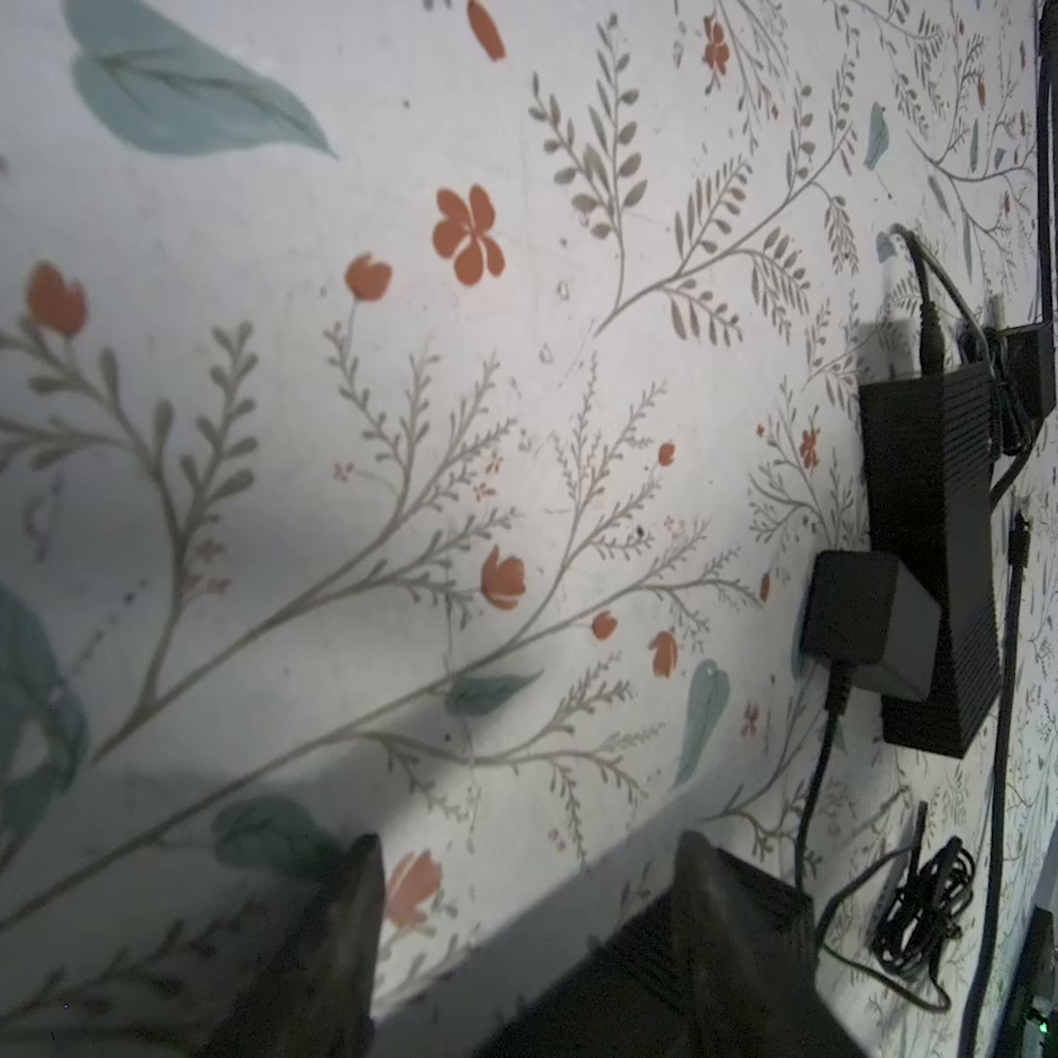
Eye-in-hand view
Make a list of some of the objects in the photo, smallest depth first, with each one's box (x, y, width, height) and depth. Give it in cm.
1. black power adapter: [800, 551, 140, 149], 18.7 cm
2. black power adapter: [860, 362, 141, 395], 21.6 cm
3. black coiled cable: [869, 838, 107, 145], 24.5 cm
4. black power adapter: [959, 321, 98, 136], 33.6 cm

